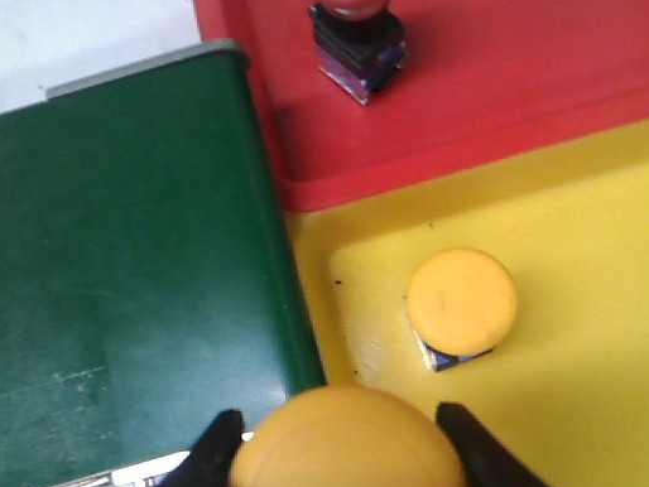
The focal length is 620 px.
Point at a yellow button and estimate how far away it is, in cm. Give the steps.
Position in the image: (462, 297)
Edge pixels: (424, 264), (500, 340)
Size in the image = sqrt((500 - 424)**2 + (340 - 264)**2) = 107 px
Actual size ~ 3.7 cm
Distance = focal length * actual size / size in the image = 620 * 3.7 / 107 = 21.4 cm
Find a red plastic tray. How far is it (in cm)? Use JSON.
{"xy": [508, 76], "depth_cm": 30.5}
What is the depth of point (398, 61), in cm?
29.5
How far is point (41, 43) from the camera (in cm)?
33.4
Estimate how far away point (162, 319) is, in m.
0.224
